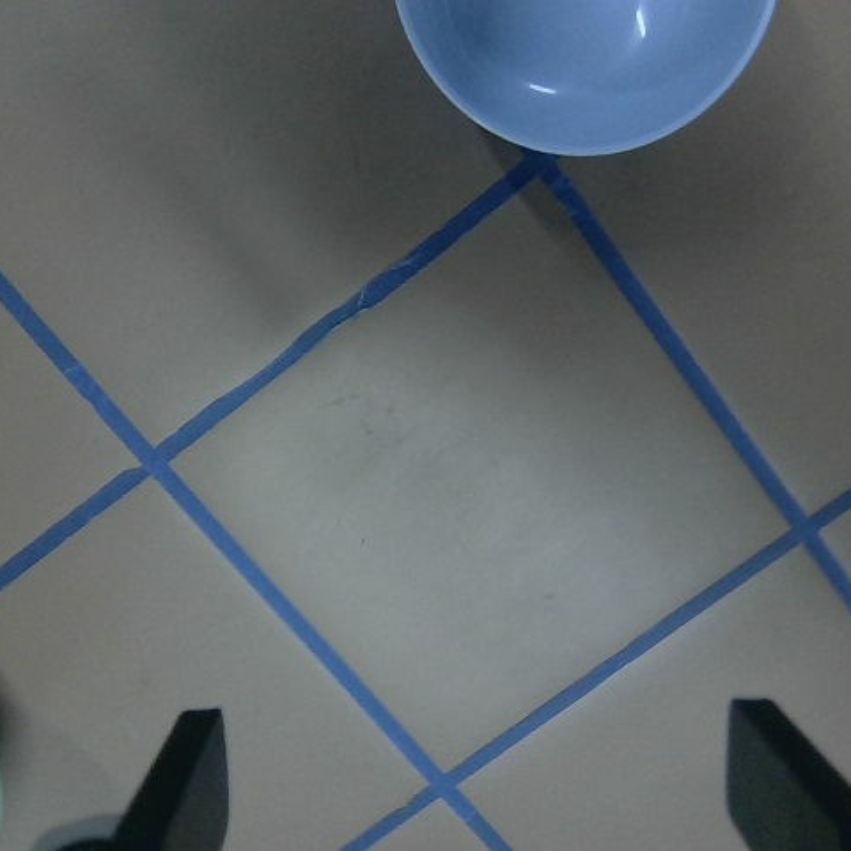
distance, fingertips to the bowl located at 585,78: 30.9 cm
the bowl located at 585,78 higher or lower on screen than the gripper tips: higher
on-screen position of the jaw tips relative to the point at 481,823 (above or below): above
